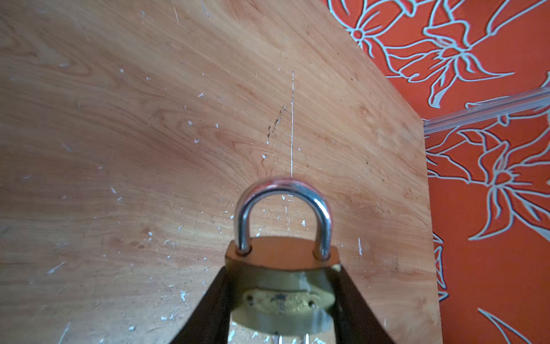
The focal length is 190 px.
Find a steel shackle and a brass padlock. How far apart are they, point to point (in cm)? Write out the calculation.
Steel shackle: pixel (270, 187), depth ≈ 7.0 cm
Brass padlock: pixel (281, 270), depth ≈ 7.1 cm
Difference in the image plane ≈ 2.9 cm
Depth difference = 7.1 - 7.0 = 0.1 cm
Total distance = √(difference in the image plane² + depth difference²) = √(2.9² + 0.1²) = 2.9 cm
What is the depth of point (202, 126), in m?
0.20
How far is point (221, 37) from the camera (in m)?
0.23
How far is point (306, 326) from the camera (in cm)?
7.5
